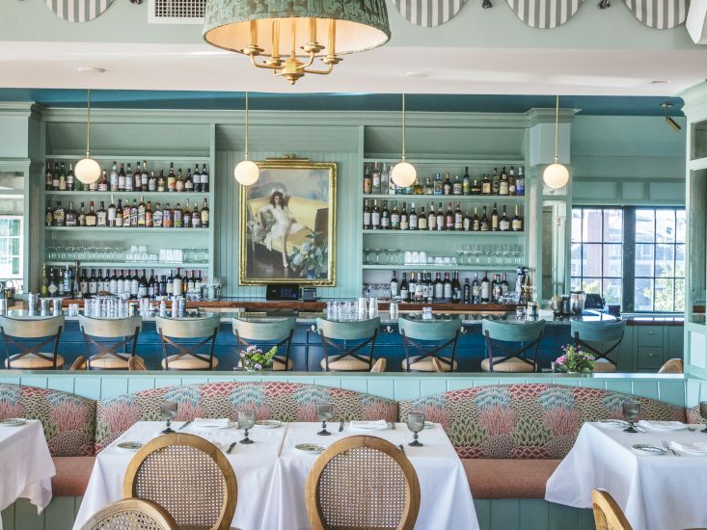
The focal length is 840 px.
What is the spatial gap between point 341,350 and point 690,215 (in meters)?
2.68

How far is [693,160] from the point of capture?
5942mm

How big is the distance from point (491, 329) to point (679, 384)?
4.86 ft

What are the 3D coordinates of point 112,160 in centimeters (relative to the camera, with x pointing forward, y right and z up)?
(957, -281, 122)

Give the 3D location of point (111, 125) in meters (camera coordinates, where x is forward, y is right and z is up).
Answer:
(9.50, -2.80, 1.61)

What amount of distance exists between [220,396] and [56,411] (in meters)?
0.92

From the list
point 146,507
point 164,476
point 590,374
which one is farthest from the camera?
point 590,374

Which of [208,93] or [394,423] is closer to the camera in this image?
[394,423]

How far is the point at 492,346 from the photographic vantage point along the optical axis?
6605mm

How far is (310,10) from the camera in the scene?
1804 mm

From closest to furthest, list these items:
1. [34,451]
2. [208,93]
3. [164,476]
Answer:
1. [164,476]
2. [34,451]
3. [208,93]

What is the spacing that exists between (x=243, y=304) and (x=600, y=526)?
6.39 metres

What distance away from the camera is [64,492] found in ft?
13.8

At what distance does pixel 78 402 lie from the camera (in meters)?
4.67

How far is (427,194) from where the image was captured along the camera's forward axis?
955 cm

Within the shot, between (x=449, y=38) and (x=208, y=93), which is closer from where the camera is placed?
(x=449, y=38)

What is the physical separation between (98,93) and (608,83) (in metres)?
5.53

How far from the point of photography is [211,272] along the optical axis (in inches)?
370

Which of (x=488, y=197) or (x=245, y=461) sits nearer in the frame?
(x=245, y=461)

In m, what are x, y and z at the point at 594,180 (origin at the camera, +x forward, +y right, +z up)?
(10.12, 2.86, 1.01)

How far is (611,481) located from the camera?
4021 millimetres

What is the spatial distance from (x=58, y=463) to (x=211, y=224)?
516 cm

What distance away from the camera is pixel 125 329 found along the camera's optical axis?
6038 mm
